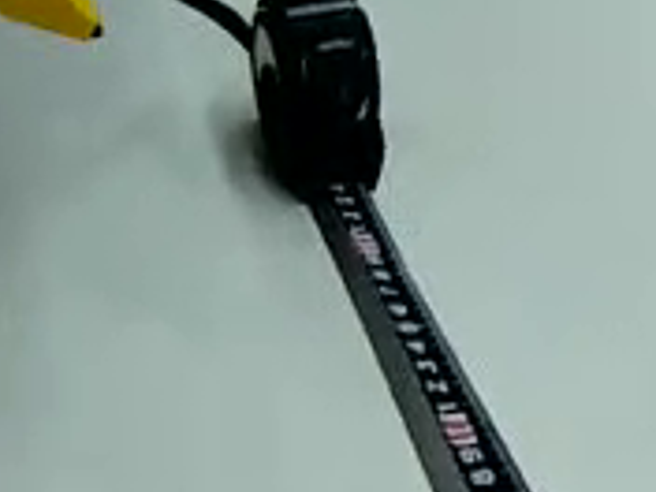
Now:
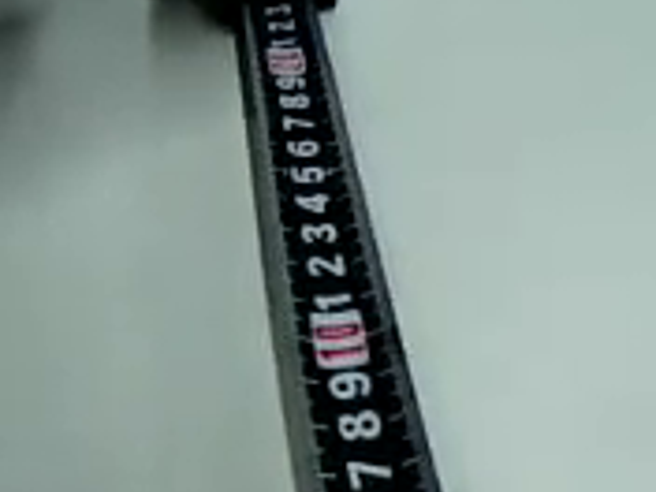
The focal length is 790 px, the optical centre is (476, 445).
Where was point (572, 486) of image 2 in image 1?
out of view
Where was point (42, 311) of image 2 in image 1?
[211, 399]
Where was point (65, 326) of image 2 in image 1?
[233, 410]
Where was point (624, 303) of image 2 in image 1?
[597, 396]
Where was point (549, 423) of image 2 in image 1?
[564, 466]
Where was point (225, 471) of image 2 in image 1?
out of view
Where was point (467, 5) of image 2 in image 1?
[468, 192]
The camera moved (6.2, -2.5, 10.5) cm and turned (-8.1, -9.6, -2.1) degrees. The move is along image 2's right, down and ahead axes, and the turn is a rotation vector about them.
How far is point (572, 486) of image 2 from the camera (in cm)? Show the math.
Same point in image 1: out of view, so can't triangulate
Estimated depth ≈ 15.5 cm
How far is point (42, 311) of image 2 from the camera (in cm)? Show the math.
Same point in image 1: (211, 399)
Lens distortion: too large to triangulate
Estimated depth ≈ 17.7 cm
